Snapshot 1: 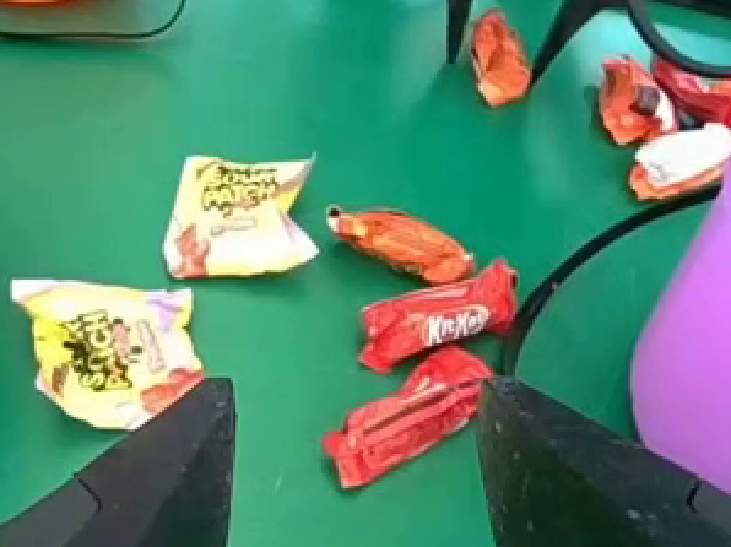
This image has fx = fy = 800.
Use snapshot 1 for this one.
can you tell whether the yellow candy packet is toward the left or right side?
left
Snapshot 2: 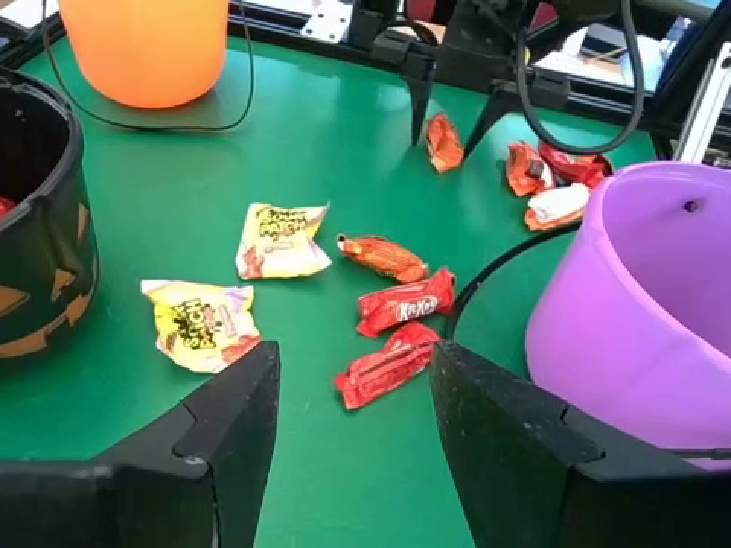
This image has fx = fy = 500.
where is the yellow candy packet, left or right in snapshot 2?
left
